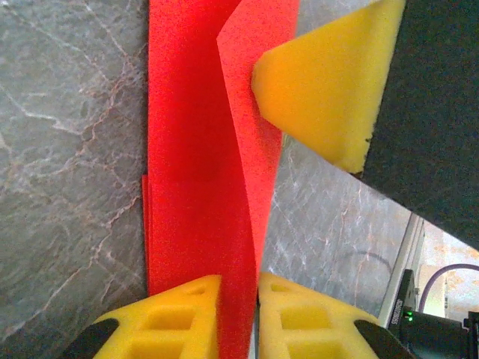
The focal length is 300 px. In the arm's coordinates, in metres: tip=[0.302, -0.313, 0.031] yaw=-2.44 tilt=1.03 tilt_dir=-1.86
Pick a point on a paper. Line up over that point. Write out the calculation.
Paper: pixel (194, 149)
Where the gripper would land: (239, 289)
Offset right in the image ≈ -0.009 m
Offset up in the image ≈ 0.045 m
Image right, in the arm's axes = (cos(yaw), sin(yaw)) = (cos(-2.44), sin(-2.44)) = (-0.764, -0.645)
Image up, in the arm's axes = (-sin(yaw), cos(yaw)) = (0.645, -0.764)
Move = offset right × image right + offset up × image up = -0.009 × (-0.764, -0.645) + 0.045 × (0.645, -0.764) = (0.036, -0.029) m
Goal = tip + move = (0.302, -0.313) + (0.036, -0.029) = (0.338, -0.342) m
Distance to move = √(0.036² + (-0.029)²) = 0.046 m
Lined up already (within 0.02 m)? 0.046 ≥ 0.02, so no
